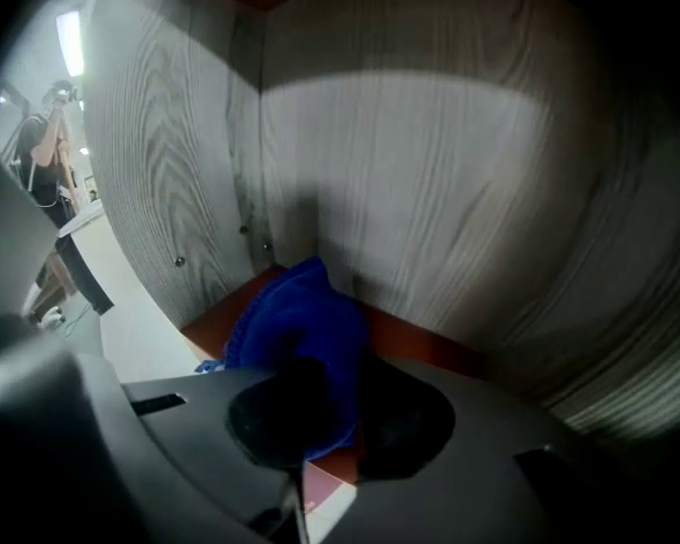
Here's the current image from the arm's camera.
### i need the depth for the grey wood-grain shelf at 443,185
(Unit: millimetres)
approx. 83 mm

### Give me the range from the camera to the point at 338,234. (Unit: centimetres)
approx. 13.8 cm

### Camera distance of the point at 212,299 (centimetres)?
approx. 14.6 cm

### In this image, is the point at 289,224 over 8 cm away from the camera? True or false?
true

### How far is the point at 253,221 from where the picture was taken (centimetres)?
approx. 16.0 cm

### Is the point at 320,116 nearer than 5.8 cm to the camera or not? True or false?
false

